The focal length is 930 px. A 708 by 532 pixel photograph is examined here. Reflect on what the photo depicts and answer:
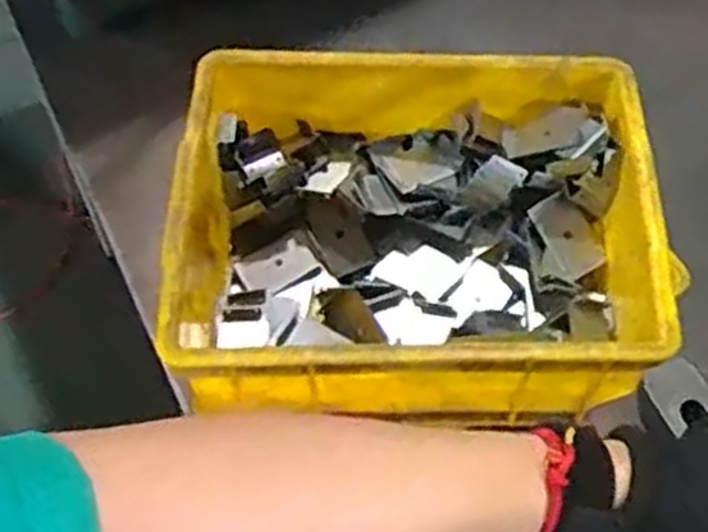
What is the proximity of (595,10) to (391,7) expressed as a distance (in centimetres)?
30.2

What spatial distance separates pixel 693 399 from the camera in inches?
19.06

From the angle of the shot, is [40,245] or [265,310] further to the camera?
[40,245]

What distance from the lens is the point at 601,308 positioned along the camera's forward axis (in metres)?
0.698

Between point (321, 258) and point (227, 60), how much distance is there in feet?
0.552

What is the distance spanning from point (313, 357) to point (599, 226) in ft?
0.901

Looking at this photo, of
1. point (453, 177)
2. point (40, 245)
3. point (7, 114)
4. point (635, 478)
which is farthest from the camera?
point (7, 114)

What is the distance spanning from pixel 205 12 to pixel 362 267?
44.6 cm

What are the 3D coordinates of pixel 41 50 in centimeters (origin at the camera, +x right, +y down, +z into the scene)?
(-33.1, -22.9, 101.0)

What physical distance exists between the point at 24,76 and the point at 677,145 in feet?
4.258

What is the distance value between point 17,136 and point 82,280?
0.381 meters

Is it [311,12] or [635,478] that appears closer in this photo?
[635,478]

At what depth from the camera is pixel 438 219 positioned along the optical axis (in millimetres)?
734

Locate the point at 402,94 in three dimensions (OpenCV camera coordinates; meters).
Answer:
(0.038, -0.134, 0.723)

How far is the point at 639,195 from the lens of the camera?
2.165ft

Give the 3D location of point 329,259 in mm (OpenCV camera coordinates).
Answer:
(-19, -5, 745)

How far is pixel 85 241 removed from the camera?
168.9cm

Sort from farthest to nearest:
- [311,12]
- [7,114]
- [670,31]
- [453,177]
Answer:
[7,114], [670,31], [311,12], [453,177]

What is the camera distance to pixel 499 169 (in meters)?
0.714

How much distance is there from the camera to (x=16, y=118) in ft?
6.082

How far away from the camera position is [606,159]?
0.692m

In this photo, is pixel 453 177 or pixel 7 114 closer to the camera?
pixel 453 177

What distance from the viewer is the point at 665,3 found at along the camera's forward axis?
1219mm
